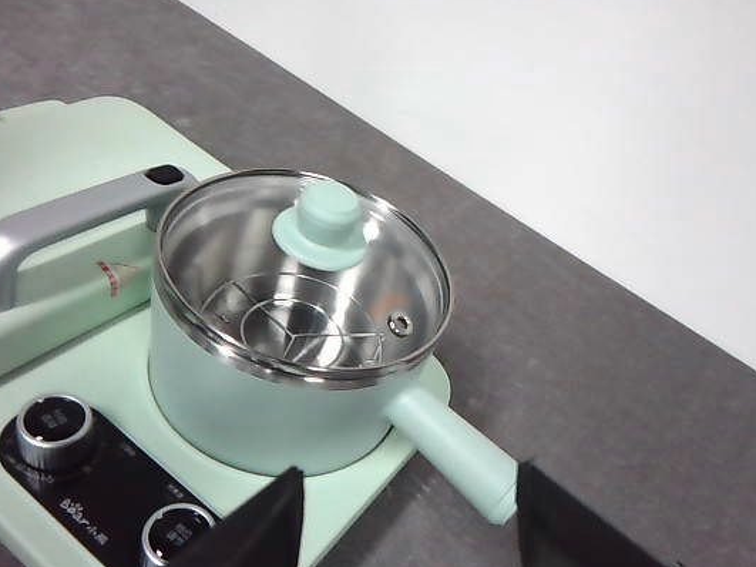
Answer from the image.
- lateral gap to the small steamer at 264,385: Left by 0.067 m
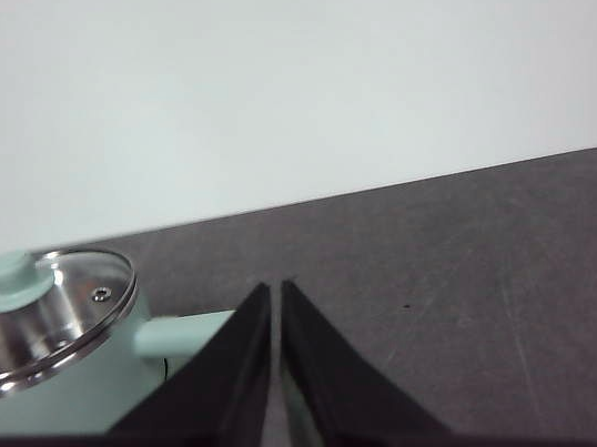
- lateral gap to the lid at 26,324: Left by 0.190 m
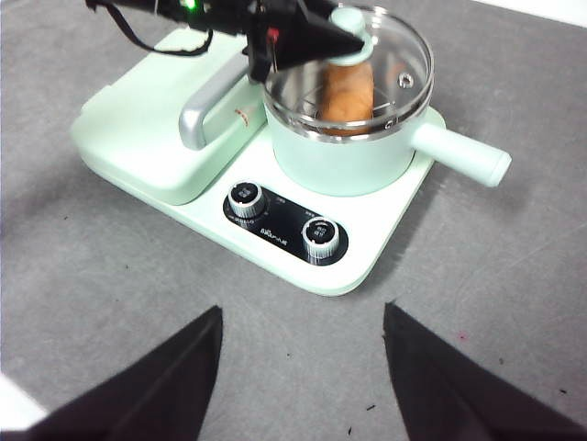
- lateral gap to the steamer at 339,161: Right by 0.034 m
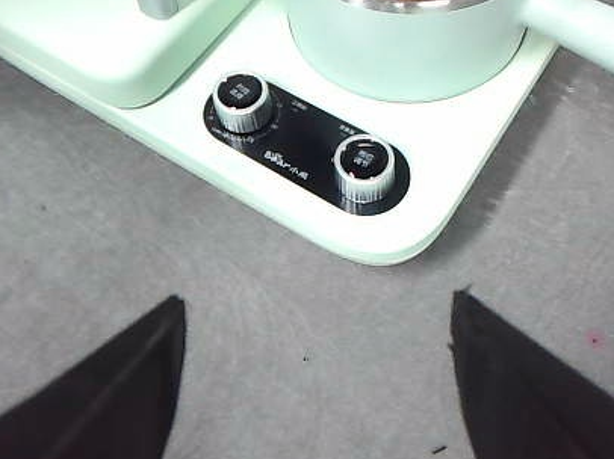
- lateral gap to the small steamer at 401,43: Right by 0.046 m
